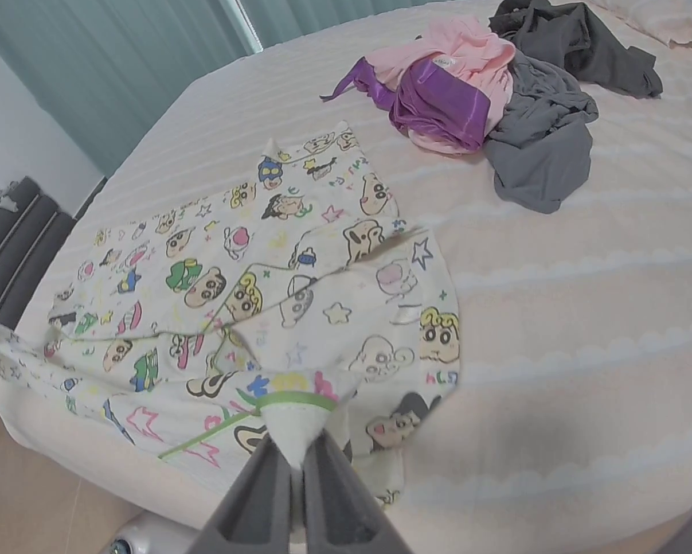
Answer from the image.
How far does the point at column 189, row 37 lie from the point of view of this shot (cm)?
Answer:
120.1 cm
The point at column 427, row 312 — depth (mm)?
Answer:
227 mm
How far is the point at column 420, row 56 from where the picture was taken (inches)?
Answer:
13.8 in
